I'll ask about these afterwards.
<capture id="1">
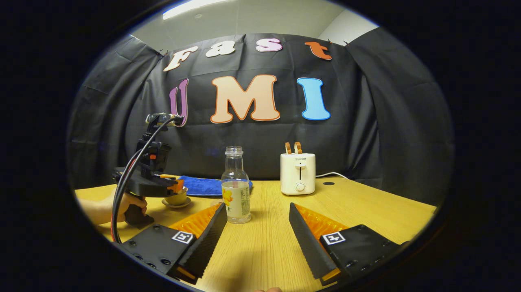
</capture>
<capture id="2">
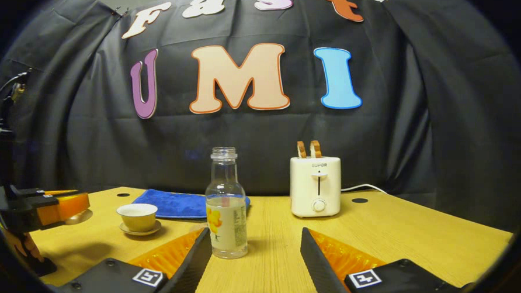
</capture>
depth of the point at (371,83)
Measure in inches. 25
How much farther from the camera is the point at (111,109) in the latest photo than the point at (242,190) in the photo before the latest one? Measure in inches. 17
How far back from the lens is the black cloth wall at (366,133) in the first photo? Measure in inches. 23
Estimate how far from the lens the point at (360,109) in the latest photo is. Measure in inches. 25
